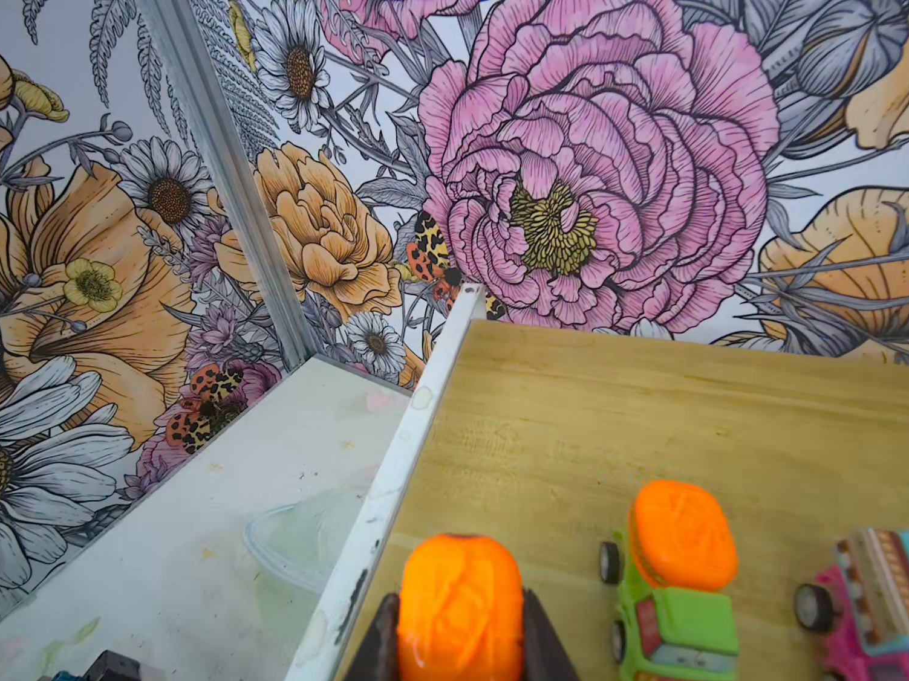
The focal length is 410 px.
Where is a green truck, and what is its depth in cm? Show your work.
Pixel: (459, 633)
Endpoints: (396, 629), (522, 629)
Span in the image = 522 − 396 = 126 px
Physical span ≈ 2.3 cm
Depth = focal length × physical span ÷ span in the image = 410 × 2.3 ÷ 126 = 7.5 cm
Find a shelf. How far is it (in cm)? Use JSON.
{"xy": [707, 426], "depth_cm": 18.6}
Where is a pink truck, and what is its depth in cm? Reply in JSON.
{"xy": [908, 627], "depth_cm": 9.9}
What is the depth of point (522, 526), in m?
0.158
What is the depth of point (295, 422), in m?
0.667
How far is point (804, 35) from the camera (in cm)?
26.3
